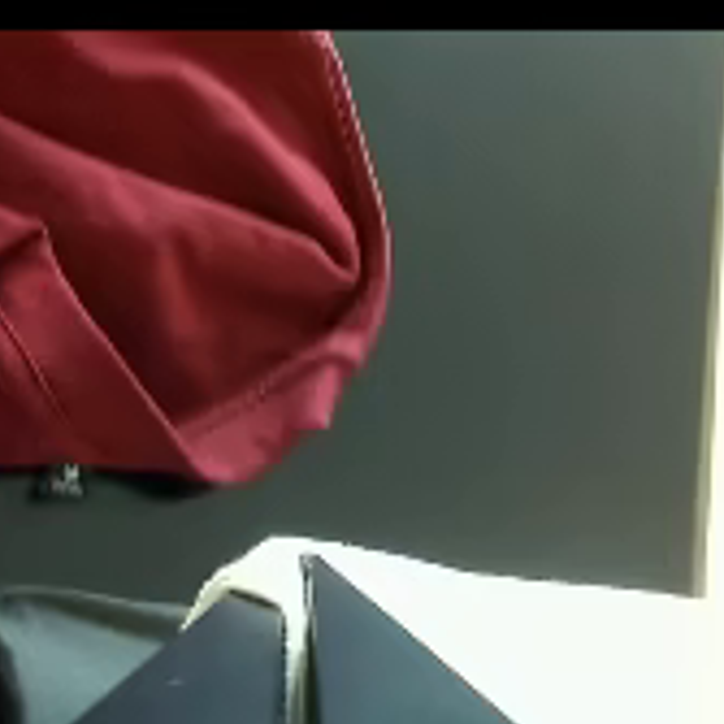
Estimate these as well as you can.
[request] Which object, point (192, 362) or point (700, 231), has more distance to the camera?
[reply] Farther: point (700, 231)
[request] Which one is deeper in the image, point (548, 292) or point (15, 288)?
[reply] point (548, 292)
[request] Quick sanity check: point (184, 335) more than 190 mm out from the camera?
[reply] yes
